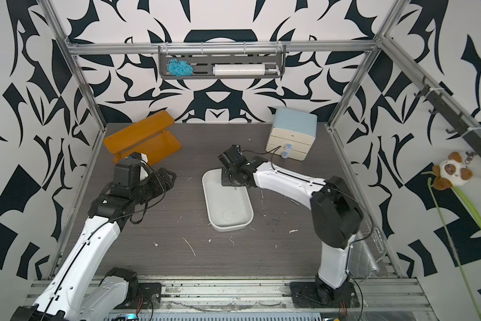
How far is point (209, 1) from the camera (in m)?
0.831
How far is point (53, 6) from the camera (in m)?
0.834
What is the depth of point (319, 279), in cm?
66.2
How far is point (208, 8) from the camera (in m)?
0.849
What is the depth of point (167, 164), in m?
1.067
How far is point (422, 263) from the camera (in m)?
0.758
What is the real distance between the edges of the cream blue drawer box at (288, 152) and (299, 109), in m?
0.195
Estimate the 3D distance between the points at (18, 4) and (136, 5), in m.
0.357
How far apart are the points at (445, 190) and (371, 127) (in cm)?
39.7
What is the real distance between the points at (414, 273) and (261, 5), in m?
1.022
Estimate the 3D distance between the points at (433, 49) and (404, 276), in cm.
73.6
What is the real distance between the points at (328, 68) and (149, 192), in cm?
90.1
